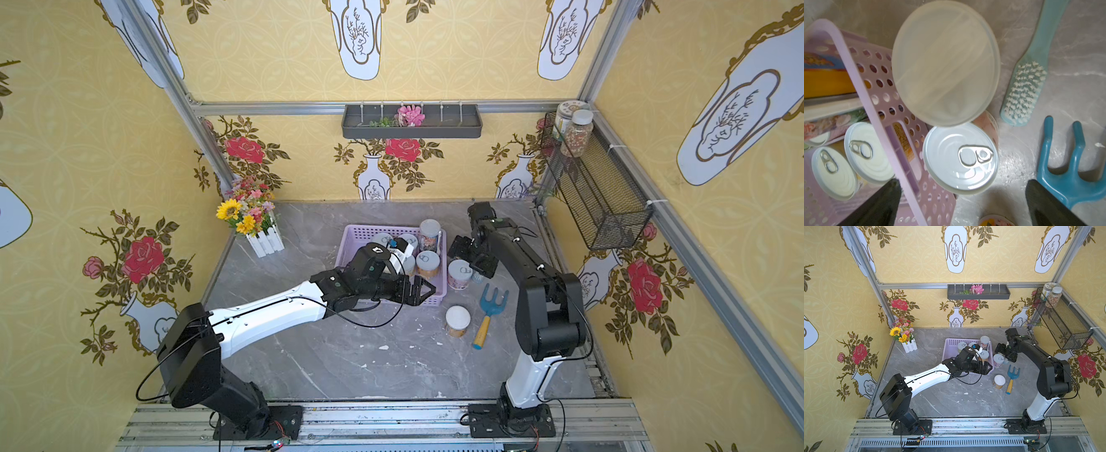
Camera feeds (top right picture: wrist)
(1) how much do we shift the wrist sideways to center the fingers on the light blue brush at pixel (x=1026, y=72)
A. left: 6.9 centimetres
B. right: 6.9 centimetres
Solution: B
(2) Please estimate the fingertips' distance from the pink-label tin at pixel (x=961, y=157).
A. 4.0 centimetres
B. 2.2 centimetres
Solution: A
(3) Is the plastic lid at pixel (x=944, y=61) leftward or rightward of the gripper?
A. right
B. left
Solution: B
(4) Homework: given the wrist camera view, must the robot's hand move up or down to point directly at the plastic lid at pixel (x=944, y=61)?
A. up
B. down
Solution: A
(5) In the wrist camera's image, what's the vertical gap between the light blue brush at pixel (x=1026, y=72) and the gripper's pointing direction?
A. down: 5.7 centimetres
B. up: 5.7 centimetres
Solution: B
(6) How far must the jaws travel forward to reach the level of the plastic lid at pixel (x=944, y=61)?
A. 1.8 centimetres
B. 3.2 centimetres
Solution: B
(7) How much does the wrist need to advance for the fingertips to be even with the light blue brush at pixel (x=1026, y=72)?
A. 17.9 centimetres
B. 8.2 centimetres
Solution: B
